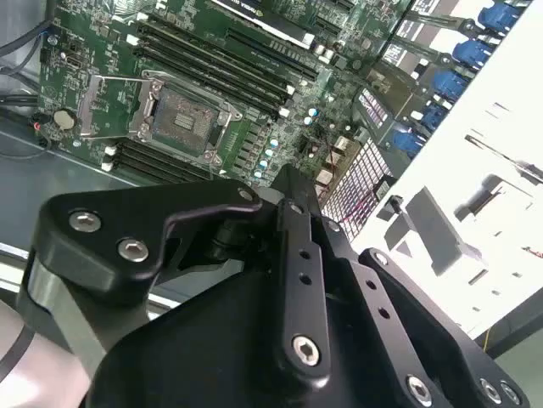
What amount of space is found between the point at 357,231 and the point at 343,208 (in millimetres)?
67

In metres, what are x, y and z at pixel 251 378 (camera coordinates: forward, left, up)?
(0.063, 0.004, -0.033)

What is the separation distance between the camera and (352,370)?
7.3cm

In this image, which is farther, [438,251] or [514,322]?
[514,322]

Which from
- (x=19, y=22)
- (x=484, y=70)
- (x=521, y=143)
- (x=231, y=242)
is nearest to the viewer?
(x=231, y=242)

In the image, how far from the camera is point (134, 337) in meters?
0.060

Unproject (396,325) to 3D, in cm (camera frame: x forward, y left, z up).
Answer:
(8.2, -3.1, -3.1)

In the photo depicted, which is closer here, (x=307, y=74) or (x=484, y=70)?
(x=484, y=70)

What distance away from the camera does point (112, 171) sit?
37.9cm

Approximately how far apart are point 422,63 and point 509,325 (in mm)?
1952

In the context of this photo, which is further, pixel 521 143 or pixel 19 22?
pixel 521 143

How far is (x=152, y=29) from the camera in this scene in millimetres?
298

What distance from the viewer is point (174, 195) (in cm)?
9.7

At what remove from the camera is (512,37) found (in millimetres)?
162

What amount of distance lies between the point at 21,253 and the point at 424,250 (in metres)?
0.441

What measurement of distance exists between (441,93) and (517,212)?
27.2cm

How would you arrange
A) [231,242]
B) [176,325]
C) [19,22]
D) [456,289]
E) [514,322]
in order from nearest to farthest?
[176,325] < [231,242] < [19,22] < [456,289] < [514,322]

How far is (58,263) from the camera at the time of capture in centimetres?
6.9

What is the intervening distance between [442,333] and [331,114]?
276 millimetres

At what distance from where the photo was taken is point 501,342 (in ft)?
5.897

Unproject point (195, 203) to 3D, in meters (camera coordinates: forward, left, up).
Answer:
(0.098, 0.022, -0.001)

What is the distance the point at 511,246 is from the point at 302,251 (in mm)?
466

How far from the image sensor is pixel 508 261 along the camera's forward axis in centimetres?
45.6
